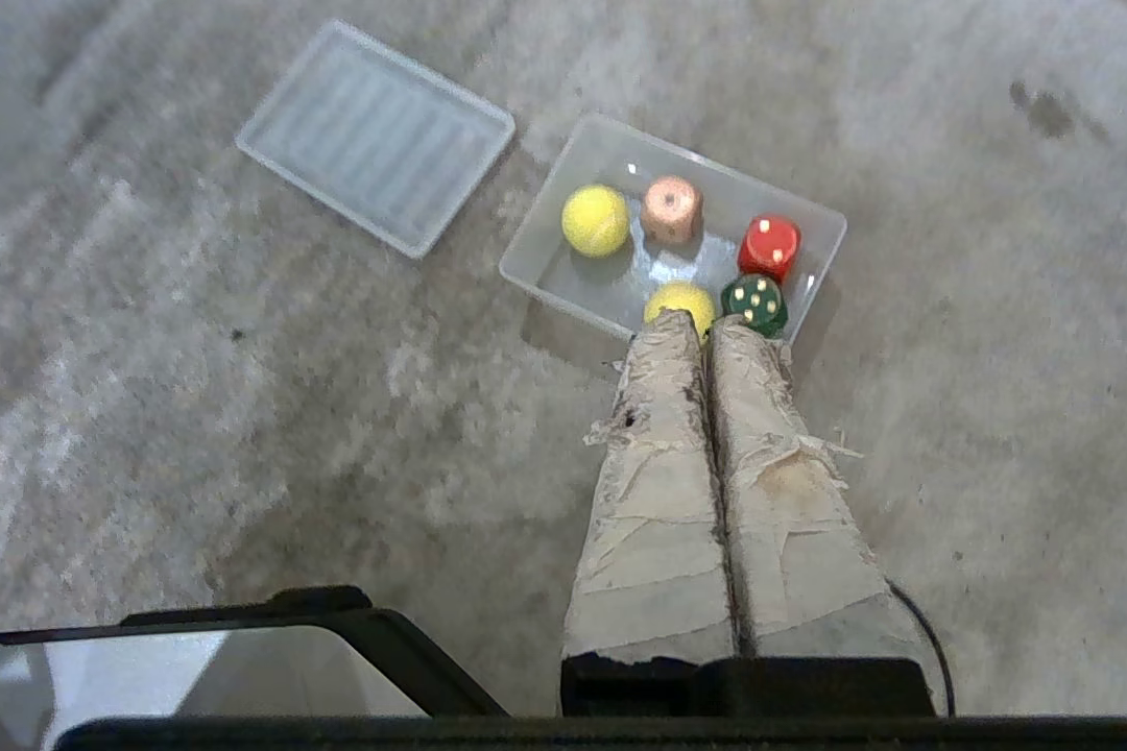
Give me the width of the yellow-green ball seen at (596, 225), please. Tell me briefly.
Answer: The yellow-green ball seen at (596, 225): about 0.063 m.
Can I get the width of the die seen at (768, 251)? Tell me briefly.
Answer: 0.049 m, roughly.
